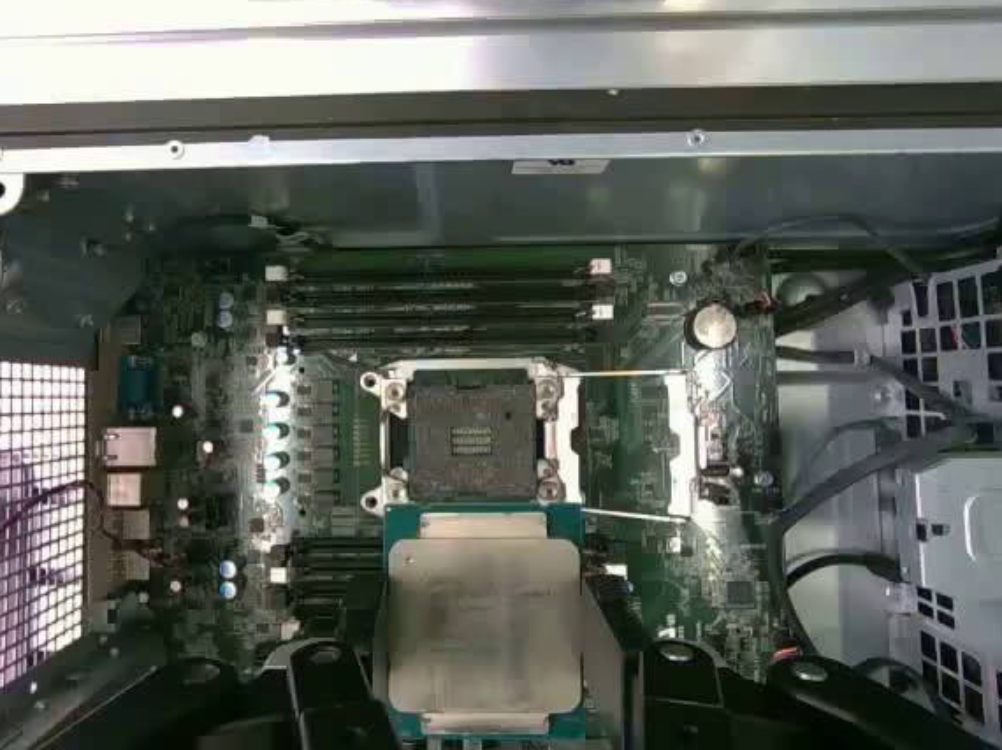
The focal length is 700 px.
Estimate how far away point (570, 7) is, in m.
0.366
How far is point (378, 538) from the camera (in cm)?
32.1
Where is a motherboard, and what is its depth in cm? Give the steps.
Pixel: (313, 389)
Opposite edges: (108, 460), (774, 460)
Size in the image = 774 - 108 = 666 px
Real size ~ 29.9 cm
Distance = focal length * real size / size in the image = 700 * 29.9 / 666 = 31.4 cm
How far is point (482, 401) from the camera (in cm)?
32.3
